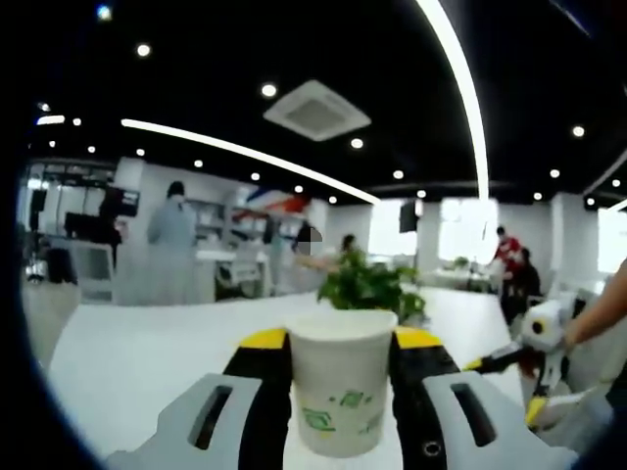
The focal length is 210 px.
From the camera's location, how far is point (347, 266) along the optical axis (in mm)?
729

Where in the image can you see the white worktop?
(137,357)

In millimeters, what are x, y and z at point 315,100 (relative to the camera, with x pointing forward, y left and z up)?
(1783, 203, 1434)

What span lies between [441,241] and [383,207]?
196.5 centimetres

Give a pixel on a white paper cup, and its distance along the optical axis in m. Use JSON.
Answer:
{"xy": [341, 382], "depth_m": 0.075}

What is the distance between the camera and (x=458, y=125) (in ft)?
7.370

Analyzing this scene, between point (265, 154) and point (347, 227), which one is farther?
point (347, 227)

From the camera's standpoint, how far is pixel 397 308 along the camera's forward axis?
67.2 cm

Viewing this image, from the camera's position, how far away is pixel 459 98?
1.714m

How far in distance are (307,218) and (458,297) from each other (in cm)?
548.5

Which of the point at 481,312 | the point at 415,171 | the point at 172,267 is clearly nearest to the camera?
the point at 172,267

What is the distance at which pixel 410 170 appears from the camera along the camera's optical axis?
414.4 cm

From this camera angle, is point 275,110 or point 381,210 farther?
point 381,210

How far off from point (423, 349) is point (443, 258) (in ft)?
18.063

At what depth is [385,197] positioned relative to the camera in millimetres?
5987

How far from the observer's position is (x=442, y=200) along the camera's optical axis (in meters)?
5.059

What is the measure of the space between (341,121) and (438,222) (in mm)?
4050

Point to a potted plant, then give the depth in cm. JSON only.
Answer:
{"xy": [364, 286], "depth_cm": 63.1}

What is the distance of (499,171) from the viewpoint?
10.380 feet

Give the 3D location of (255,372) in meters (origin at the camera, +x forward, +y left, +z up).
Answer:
(0.066, 0.032, -0.052)
